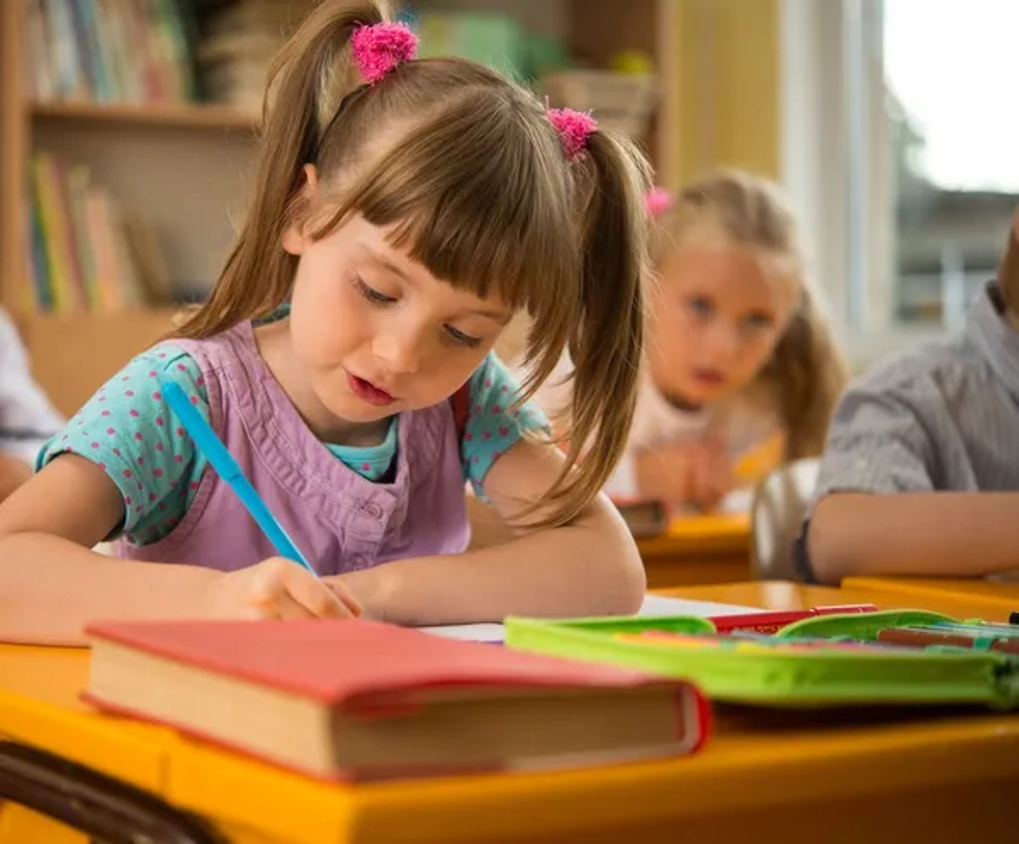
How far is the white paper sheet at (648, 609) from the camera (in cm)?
150.3
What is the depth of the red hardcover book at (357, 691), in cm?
98.7
